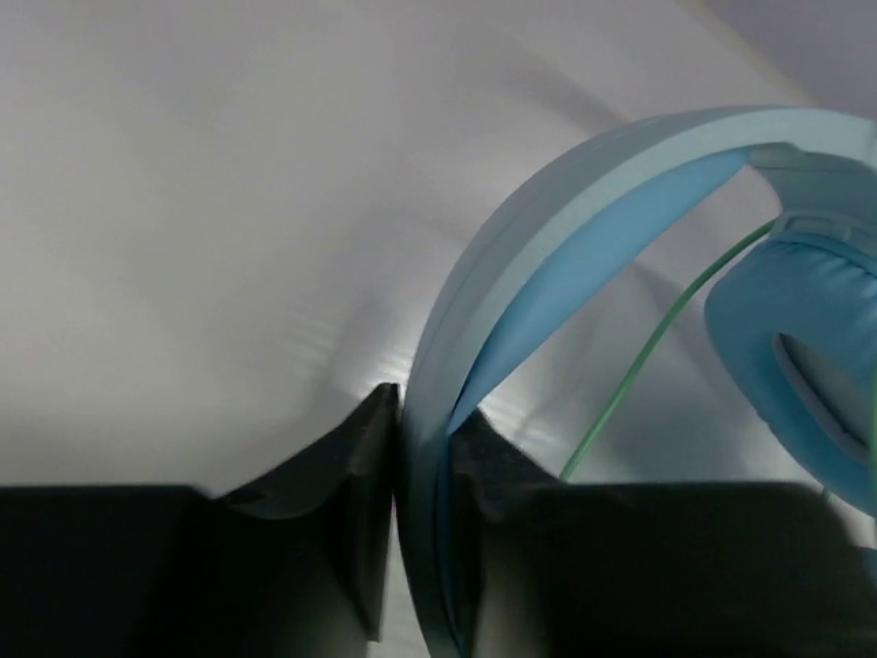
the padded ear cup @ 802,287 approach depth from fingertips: 0.03 meters.
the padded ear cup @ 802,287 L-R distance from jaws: 0.11 meters right.
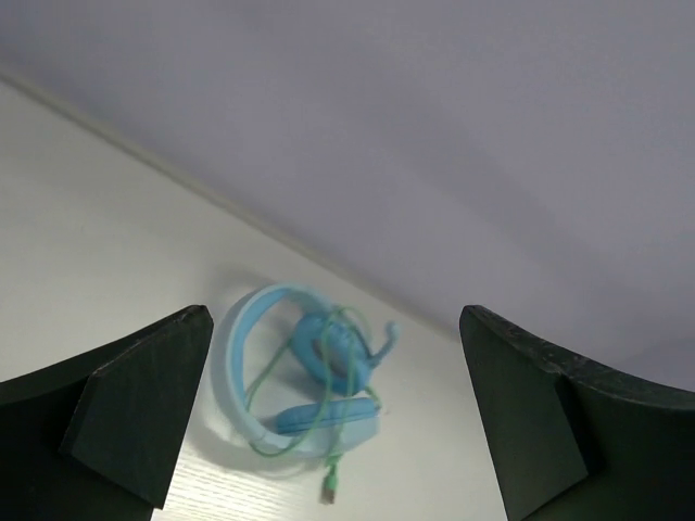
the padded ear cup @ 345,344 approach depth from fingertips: 0.17 meters.
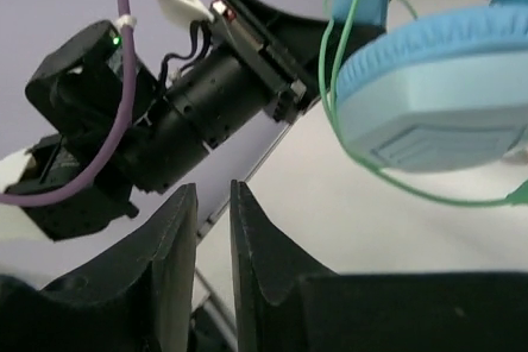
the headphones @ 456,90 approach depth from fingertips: 0.05 meters.
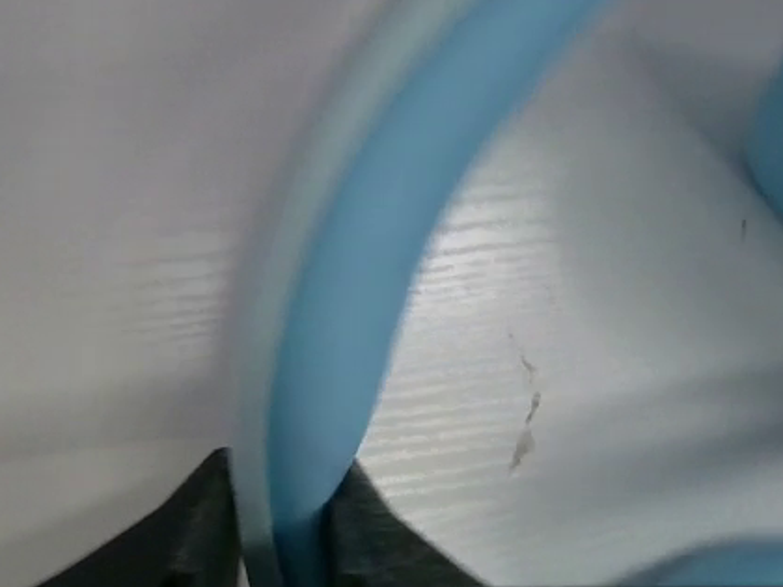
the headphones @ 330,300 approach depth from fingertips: 0.02 meters.
